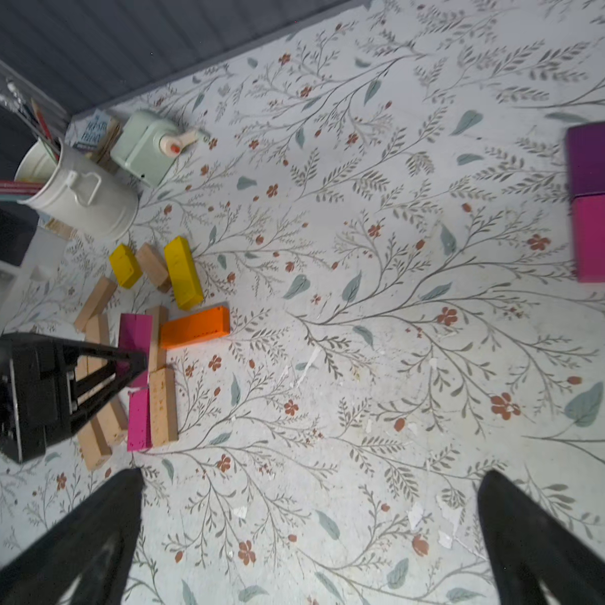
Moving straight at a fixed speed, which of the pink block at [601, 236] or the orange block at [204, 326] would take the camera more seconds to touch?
The orange block.
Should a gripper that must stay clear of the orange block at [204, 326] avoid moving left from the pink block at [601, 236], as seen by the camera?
Yes.
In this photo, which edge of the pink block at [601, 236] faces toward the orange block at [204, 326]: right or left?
Left.
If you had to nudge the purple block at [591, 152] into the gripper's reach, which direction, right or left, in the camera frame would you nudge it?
Left.
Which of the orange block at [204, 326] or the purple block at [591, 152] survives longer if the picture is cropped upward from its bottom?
The purple block.
